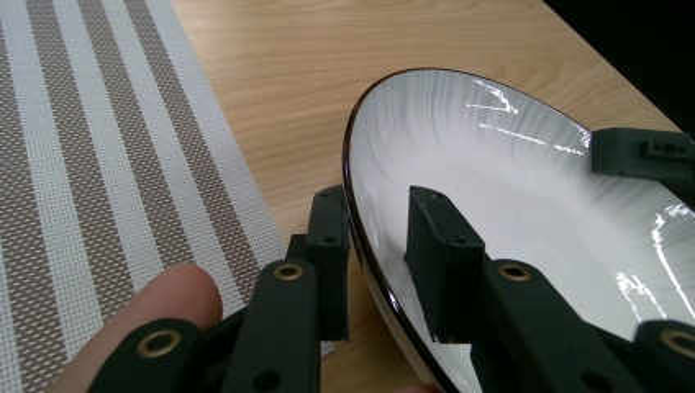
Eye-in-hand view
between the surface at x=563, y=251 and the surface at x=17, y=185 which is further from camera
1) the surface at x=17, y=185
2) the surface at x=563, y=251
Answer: 2
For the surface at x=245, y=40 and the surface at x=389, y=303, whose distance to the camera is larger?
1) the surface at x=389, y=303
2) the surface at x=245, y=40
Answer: 2
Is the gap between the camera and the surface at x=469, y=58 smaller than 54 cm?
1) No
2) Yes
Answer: 2
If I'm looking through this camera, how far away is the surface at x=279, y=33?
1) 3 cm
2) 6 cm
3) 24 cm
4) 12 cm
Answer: 3
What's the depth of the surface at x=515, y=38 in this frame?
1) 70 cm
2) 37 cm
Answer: 2
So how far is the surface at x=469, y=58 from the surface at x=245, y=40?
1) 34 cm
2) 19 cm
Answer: 2
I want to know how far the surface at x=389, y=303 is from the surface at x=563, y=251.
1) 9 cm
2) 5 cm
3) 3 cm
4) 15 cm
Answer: 4
